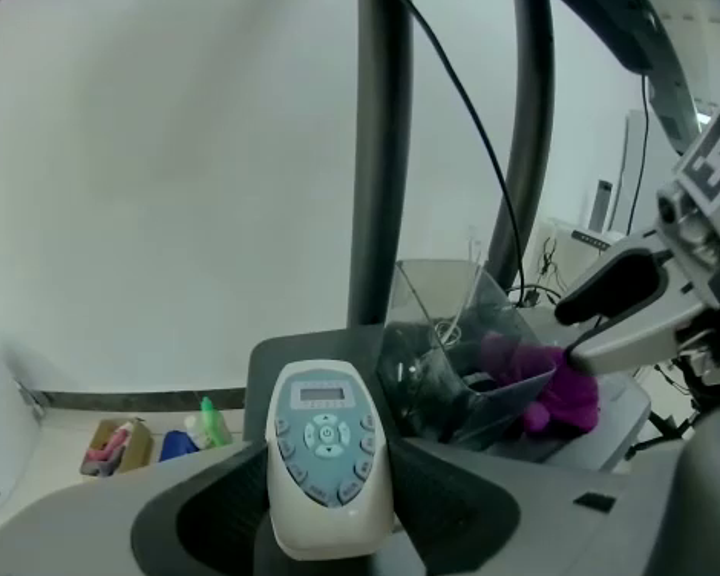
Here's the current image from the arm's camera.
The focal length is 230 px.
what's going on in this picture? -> a gripper is holding a white remote with a small screen in front of a white wall, with a clear bin, a purple fuzzy item and another robot arm off to the right.
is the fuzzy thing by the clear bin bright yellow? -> no, it's purple, not yellow.
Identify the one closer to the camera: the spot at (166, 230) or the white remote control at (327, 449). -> The white remote control at (327, 449).
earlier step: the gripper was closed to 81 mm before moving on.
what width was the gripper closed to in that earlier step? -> 81 mm
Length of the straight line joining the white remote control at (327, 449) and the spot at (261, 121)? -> 63.7 cm.
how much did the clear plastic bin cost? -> can't tell from the photo
